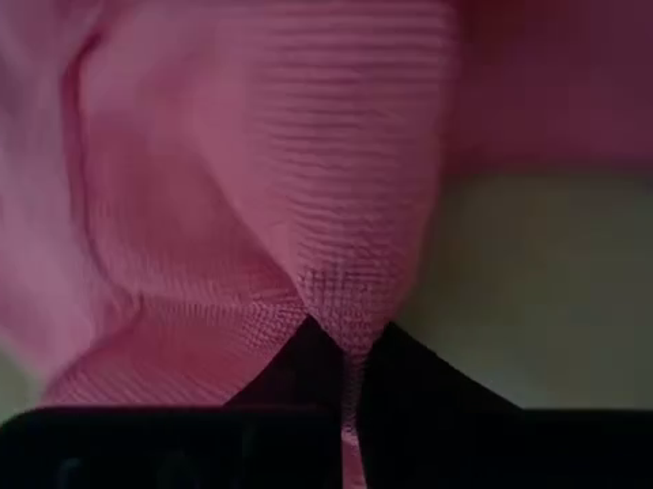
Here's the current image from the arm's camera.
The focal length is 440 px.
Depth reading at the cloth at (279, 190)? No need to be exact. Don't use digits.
ten centimetres

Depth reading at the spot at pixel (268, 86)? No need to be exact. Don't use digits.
ten centimetres

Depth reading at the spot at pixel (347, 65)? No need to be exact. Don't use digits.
nine centimetres

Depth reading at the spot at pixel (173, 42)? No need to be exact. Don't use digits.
eleven centimetres

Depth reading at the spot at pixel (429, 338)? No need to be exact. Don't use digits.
ten centimetres

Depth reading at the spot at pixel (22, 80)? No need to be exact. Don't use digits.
sixteen centimetres

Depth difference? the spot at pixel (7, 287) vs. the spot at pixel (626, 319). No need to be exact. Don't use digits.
ten centimetres

